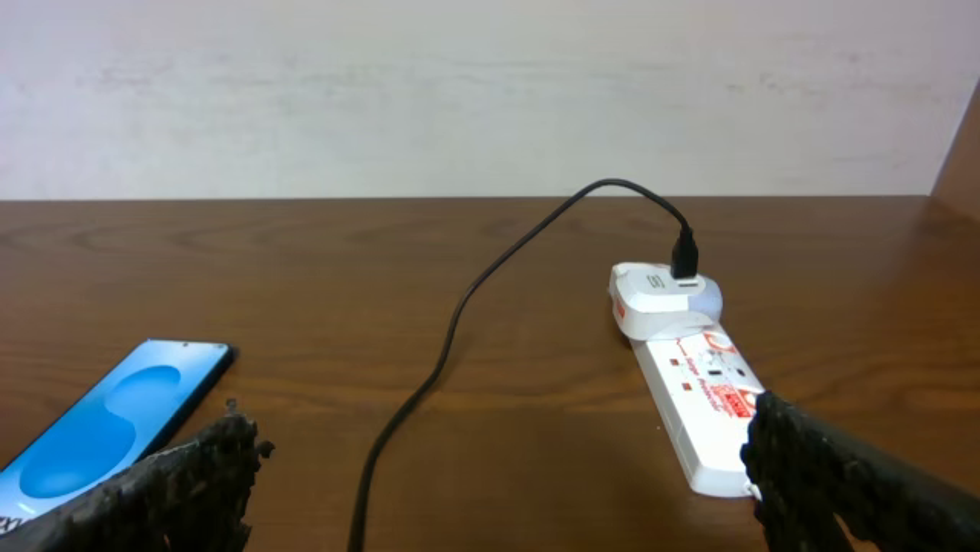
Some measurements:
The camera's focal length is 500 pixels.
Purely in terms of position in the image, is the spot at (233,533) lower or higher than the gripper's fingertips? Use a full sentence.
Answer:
In the image, the spot at (233,533) appears lower than the gripper's fingertips.
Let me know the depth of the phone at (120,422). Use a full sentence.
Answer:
From the viewpoint of this photo, the phone at (120,422) is 30.1 cm away.
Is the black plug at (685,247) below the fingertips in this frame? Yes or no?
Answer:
No.
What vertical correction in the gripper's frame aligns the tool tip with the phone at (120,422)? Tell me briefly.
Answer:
The gripper should go 13.6 cm down.
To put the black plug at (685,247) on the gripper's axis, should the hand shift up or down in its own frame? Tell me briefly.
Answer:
It's down in the gripper's frame.
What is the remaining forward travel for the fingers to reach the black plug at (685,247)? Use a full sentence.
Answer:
The black plug at (685,247) lies ahead of the gripper tips, along the gripper axis, by 23.7 cm.
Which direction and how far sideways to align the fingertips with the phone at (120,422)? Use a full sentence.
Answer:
To be in line with the phone at (120,422), the fingertips should slide 22.5 cm left.
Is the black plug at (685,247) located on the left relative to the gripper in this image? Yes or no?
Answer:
no
